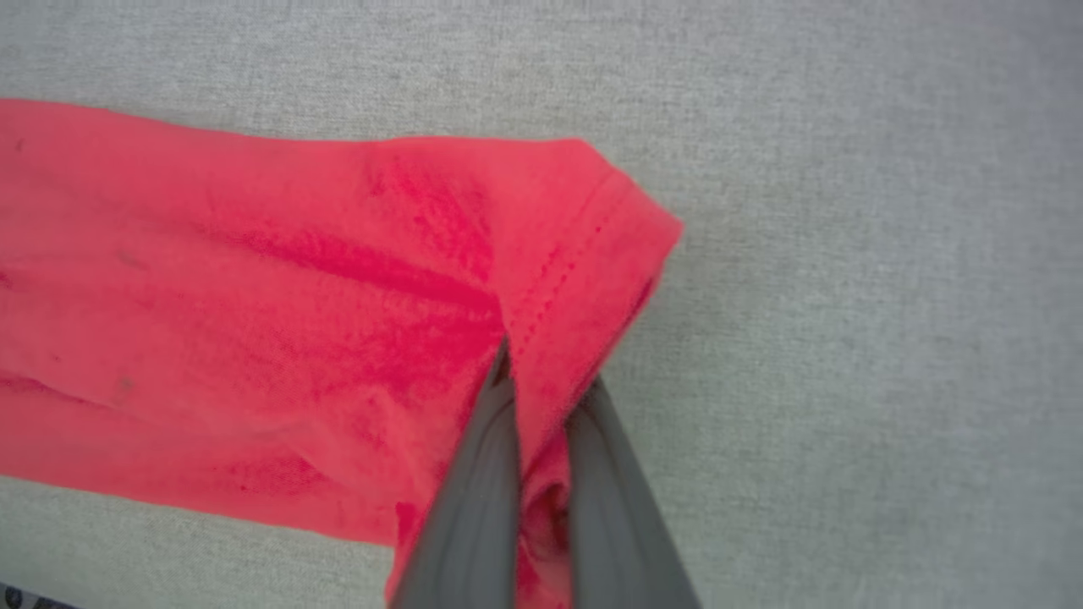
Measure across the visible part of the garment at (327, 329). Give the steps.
True span: about 13.4 cm
Edge pixels: (313, 530), (341, 142)
Apparent span = sqrt((341 - 313)^2 + (530 - 142)^2) = 389 px
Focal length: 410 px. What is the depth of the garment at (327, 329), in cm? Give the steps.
Distance = focal length * true span / apparent span = 410 * 13.4 / 389 = 14.1 cm
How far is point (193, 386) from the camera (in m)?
0.140
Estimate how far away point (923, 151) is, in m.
0.134
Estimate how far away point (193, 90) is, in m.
0.148
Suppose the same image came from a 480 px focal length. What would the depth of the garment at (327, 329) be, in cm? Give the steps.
Distance = focal length * true span / apparent span = 480 * 13.4 / 389 = 16.5 cm
